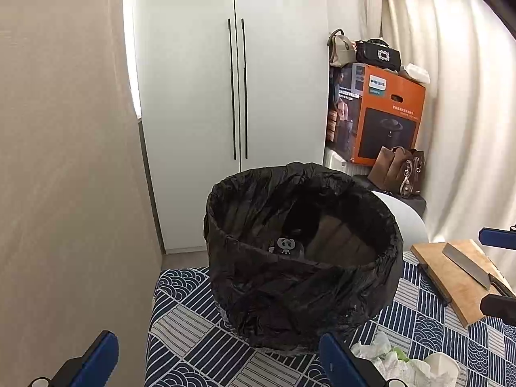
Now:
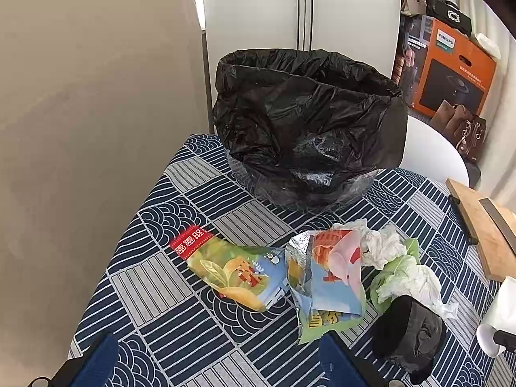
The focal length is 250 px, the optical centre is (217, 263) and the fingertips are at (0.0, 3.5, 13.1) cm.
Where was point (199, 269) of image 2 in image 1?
out of view
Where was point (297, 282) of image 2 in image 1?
out of view
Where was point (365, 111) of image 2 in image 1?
[379, 275]
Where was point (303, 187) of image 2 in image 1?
[315, 346]
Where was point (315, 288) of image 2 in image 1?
out of view
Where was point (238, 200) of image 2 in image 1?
[242, 356]
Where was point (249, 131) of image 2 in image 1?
[263, 313]
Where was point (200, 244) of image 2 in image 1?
out of view
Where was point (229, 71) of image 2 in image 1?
[240, 255]
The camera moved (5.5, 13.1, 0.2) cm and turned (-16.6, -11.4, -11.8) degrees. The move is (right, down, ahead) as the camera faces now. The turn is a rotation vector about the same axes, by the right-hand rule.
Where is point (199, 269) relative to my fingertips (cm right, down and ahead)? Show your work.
Match in image 1: out of view, so can't triangulate
Estimated depth ≈ 23.7 cm
Right of the camera = (x - centre x) · depth / focal length = (199 - 217) · 23.7 / 250 = -1.7 cm
Down from the camera = (y - centre y) · depth / focal length = (269 - 263) · 23.7 / 250 = 0.6 cm
Offset = (right, down, depth) - fingertips = (-1.7, 0.6, 23.7) - (0.0, 3.5, 13.1) = (-1.7, -2.9, 10.6) cm
Is that point where the fingertips would close? no
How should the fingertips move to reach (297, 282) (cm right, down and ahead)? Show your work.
Match in image 1: out of view, so can't triangulate
Estimated depth ≈ 19.8 cm
Right of the camera ≈ 6.6 cm
Down from the camera ≈ 1.6 cm
Offset = (right, down, depth) - fingertips = (6.6, 1.6, 19.8) - (0.0, 3.5, 13.1) = (6.6, -1.9, 6.7) cm
Is that point where the fingertips would close? no
